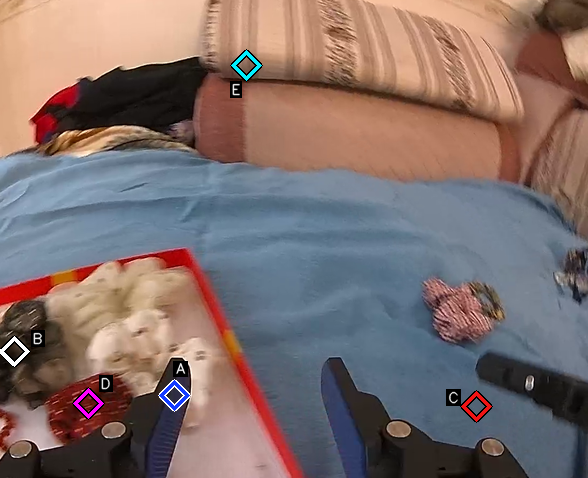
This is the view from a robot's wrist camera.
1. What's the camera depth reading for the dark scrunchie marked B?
0.159m from the camera.
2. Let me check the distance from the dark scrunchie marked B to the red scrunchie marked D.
About 0.079m, straight-line.
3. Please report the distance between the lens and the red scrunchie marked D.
I'd say 0.149m.
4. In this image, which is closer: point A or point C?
Pretty sure it's point A.
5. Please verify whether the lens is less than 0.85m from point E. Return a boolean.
True
